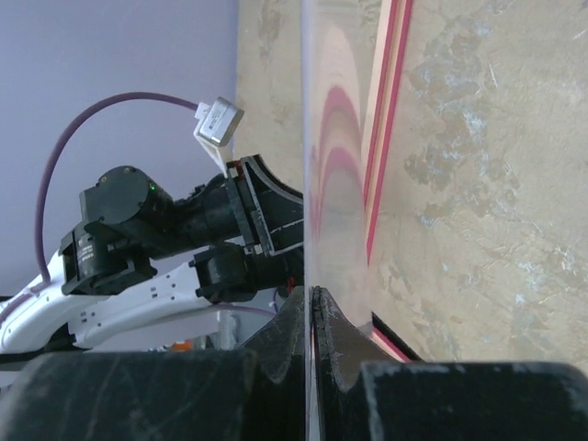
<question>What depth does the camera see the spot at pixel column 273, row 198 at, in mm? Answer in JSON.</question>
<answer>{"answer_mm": 400}</answer>
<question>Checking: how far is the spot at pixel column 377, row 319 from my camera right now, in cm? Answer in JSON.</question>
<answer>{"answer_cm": 46.6}</answer>
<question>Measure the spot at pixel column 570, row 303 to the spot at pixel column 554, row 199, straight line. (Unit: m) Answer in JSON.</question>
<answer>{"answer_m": 0.073}</answer>
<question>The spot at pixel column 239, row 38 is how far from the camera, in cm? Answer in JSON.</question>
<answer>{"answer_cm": 75.1}</answer>
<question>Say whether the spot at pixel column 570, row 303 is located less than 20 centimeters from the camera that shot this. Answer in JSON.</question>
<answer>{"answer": false}</answer>
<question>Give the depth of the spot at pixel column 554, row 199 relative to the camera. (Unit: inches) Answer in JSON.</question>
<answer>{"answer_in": 10.5}</answer>
